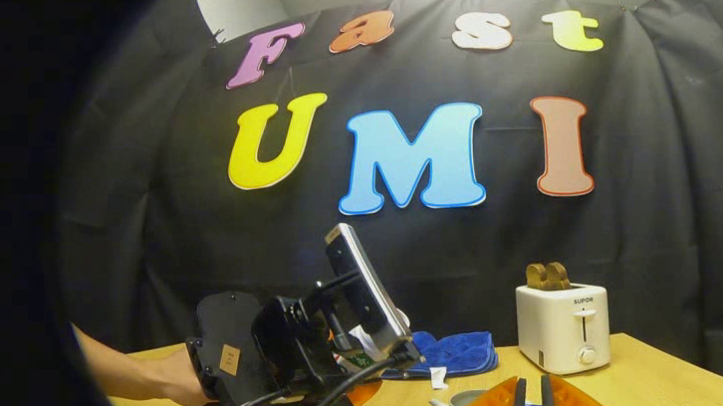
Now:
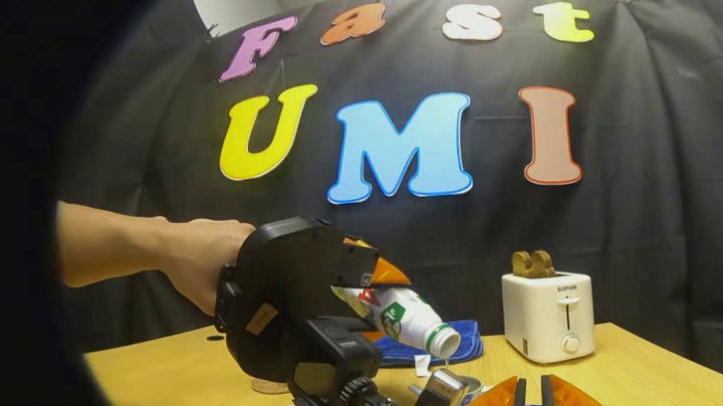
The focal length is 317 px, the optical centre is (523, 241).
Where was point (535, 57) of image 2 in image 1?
[545, 66]
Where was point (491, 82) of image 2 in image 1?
[502, 91]
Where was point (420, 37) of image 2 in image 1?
[430, 46]
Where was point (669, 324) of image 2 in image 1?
[682, 334]
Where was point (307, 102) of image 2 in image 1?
[317, 111]
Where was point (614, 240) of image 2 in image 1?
[627, 250]
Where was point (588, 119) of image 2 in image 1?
[599, 129]
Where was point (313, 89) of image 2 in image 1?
[322, 97]
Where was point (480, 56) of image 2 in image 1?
[490, 65]
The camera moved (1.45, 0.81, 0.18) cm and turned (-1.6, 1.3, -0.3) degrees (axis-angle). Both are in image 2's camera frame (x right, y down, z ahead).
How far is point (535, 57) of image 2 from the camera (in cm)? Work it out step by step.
Match in image 1: (545, 66)
Lens distortion: too large to triangulate
Estimated depth: about 84.1 cm
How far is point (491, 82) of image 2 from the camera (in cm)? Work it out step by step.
Match in image 1: (502, 91)
Lens distortion: too large to triangulate
Estimated depth: about 79.5 cm
